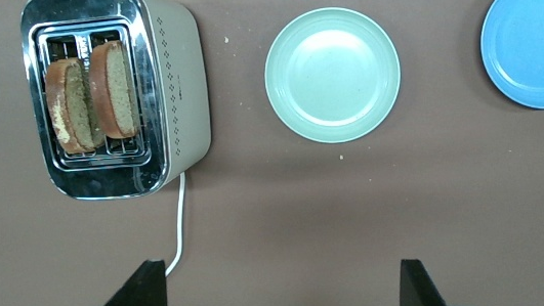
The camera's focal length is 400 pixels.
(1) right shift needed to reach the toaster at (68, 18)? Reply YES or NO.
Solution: NO
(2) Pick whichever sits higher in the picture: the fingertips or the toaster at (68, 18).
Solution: the toaster at (68, 18)
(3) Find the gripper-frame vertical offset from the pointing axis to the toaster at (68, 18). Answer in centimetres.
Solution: up 14.8 cm
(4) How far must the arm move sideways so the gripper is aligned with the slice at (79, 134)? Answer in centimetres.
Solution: left 23.9 cm
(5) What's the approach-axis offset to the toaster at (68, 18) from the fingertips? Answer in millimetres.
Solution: 286 mm
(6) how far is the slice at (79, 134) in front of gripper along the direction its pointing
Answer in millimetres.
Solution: 265 mm
